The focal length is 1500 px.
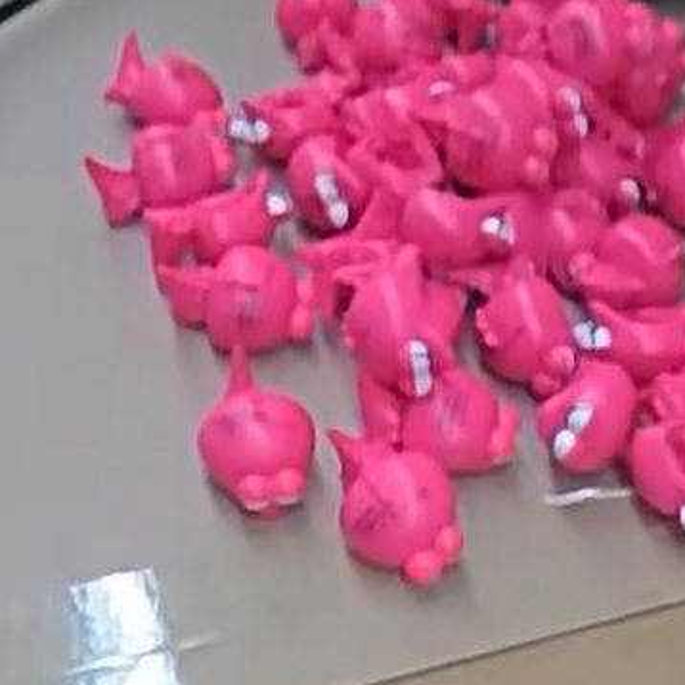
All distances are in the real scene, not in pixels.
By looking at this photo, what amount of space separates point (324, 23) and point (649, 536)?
192mm

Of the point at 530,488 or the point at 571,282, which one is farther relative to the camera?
the point at 571,282

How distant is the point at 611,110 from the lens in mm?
408

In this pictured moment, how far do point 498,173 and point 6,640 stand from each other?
0.16 metres

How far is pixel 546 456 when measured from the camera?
35.2cm

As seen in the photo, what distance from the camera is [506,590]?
33.2 cm

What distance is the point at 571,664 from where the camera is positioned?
32.1 cm

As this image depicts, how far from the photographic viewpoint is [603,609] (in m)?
0.33

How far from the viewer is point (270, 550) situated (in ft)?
1.14

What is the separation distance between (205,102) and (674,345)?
0.490 feet

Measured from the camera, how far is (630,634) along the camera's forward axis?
12.81 inches

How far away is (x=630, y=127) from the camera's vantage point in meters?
0.41

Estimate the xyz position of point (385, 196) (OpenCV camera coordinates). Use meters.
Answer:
(0.011, -0.037, 0.378)

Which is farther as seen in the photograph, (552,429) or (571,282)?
(571,282)

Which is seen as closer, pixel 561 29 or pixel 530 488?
pixel 530 488

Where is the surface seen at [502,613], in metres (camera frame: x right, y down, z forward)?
(0.035, 0.059, 0.328)

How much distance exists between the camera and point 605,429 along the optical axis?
1.111ft

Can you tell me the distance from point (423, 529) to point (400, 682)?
33mm

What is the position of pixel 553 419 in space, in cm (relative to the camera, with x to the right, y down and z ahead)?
(4.9, 1.8, 34.2)

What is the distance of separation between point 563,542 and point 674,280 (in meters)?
0.08

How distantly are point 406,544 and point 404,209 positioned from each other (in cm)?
8.7
